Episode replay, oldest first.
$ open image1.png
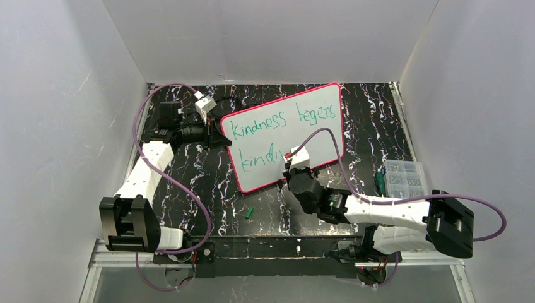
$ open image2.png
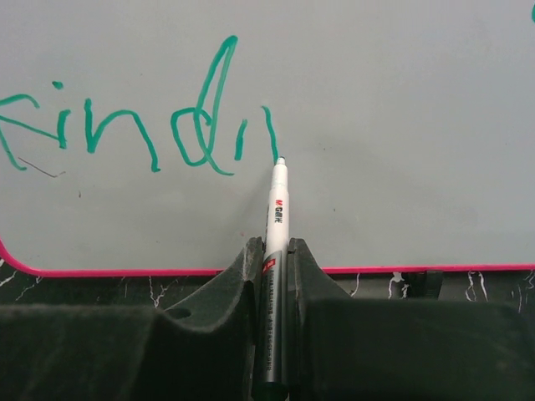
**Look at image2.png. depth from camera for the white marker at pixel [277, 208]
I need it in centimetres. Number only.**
16.0

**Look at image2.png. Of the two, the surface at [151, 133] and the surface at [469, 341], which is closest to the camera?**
surface at [469, 341]

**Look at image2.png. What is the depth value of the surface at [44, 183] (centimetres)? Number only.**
21.4

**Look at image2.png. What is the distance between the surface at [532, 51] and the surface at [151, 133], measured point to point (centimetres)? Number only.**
20.4

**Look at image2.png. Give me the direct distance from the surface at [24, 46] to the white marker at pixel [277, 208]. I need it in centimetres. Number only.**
13.6

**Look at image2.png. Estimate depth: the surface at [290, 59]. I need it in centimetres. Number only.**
17.8

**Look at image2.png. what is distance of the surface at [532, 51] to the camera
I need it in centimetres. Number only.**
17.6

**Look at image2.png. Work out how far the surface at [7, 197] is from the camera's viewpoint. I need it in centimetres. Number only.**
21.7

